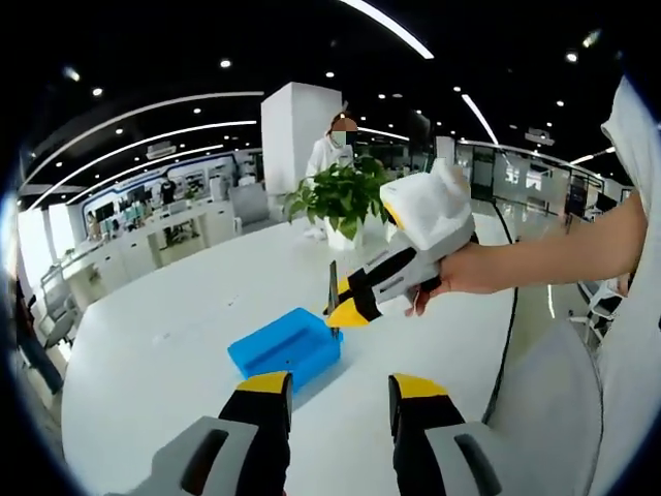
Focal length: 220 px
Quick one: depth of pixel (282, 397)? 7.9 cm
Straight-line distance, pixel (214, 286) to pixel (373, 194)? 58.5 cm
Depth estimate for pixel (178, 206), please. 307.1 cm
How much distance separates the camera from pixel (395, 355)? 36.7 cm
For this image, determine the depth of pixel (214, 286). 60.4 cm
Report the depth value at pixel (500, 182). 432.8 cm
